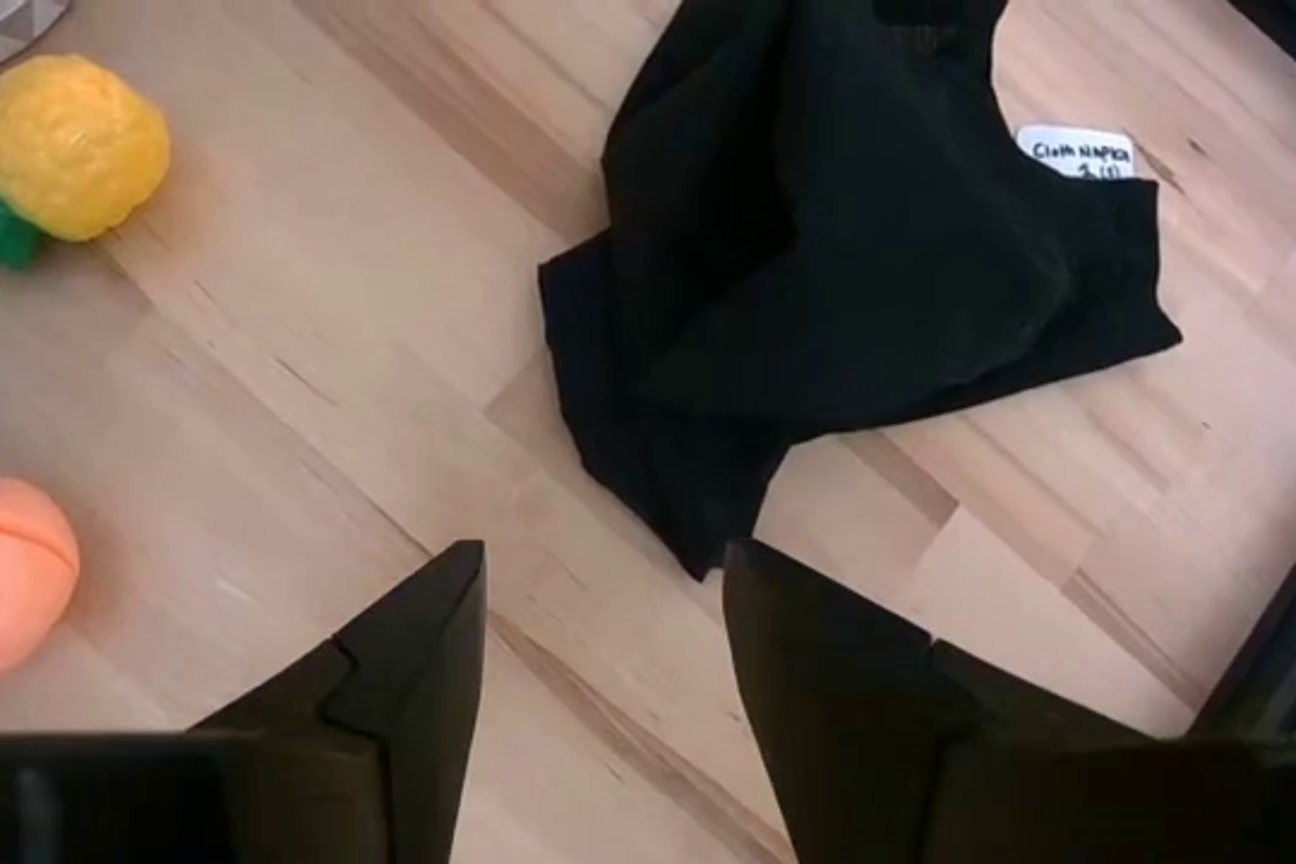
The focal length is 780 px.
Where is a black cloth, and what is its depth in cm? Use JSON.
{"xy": [865, 241], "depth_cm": 21.4}
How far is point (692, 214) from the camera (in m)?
0.24
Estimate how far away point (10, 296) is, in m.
0.26
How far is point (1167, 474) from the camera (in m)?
0.29
